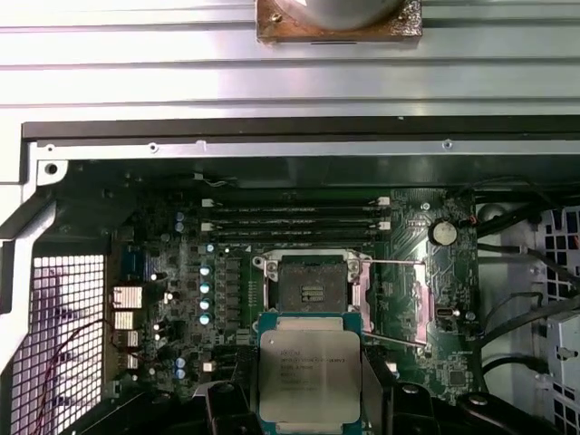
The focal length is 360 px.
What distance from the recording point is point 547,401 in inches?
12.19

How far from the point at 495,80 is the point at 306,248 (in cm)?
23.7

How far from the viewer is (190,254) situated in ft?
1.031

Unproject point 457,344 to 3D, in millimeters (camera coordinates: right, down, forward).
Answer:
(144, 105, 304)

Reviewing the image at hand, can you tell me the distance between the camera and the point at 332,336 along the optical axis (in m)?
0.152

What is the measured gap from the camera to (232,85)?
338 mm

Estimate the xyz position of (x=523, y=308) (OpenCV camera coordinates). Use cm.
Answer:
(21.0, 7.8, 31.8)

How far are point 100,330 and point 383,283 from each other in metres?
0.230

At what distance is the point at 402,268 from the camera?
0.310 m

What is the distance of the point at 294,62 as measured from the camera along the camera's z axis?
1.113 ft

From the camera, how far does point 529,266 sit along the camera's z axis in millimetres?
320

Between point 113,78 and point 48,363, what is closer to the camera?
point 48,363

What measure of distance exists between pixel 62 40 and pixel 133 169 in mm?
211

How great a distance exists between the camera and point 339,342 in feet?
0.497

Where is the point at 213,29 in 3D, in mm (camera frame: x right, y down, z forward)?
(-71, -184, 342)

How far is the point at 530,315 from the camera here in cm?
24.5

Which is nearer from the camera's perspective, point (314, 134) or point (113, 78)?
point (314, 134)

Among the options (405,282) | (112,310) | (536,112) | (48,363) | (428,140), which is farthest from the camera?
(536,112)

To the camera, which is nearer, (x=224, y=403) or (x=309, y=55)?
(x=224, y=403)

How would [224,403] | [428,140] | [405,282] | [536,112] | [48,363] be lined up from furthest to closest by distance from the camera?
[536,112] → [405,282] → [48,363] → [428,140] → [224,403]

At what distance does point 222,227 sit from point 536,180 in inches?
10.00

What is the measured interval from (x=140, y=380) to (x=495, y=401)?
284 mm

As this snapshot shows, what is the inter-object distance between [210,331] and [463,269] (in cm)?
22.4
